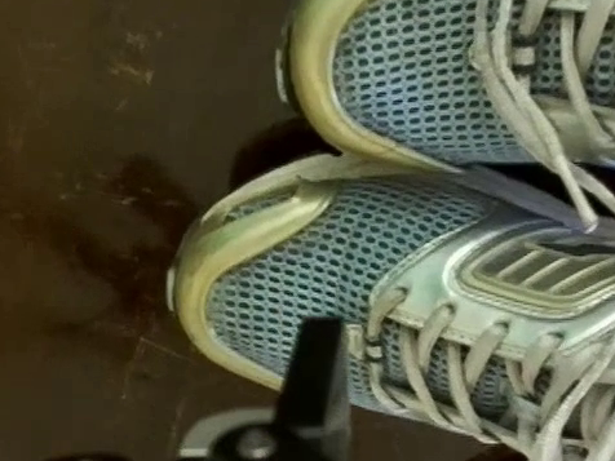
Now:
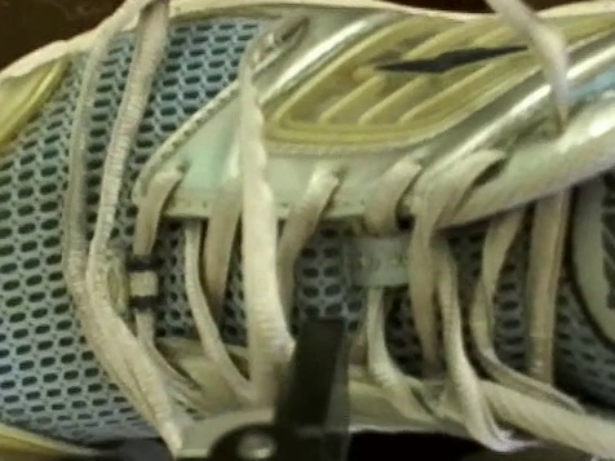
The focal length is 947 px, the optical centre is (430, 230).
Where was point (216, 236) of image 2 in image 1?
[590, 26]
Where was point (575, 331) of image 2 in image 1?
out of view
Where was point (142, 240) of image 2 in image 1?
[528, 25]
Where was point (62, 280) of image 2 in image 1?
[462, 49]
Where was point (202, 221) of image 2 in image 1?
[577, 13]
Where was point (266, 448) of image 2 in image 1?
on the gripper
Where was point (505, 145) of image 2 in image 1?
out of view
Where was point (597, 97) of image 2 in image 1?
out of view
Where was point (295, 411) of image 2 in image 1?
on the gripper
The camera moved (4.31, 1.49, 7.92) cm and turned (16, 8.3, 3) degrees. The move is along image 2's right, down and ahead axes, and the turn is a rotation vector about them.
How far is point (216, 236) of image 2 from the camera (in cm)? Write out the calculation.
In image 1: (590, 26)
Lens distortion: small
Corrected for the turn = (590, 26) rotated by (-16, -8.3, -3) degrees = (445, 291)
Disparity in x = 445 - 216 = 229 px
Pixels from centre = 445 - 430 = 15 px
Depth = (focal length * move right - pixels from centre * move ahead) / disparity = (947 * 4.31 - 15 * 7.92) / 229 = (4081.57 - 118.8) / 229 = 3962.77 / 229 = 17.3 cm
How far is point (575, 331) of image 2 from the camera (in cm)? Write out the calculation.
In image 1: out of view, so can't triangulate
Estimated depth ~ 15.1 cm
